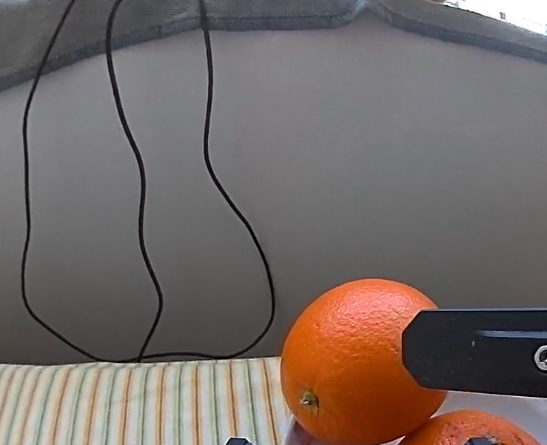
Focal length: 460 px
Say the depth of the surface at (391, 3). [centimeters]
30.1cm
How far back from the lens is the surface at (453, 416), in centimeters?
15.1cm
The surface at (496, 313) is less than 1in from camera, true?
No
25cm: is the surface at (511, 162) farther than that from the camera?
Yes
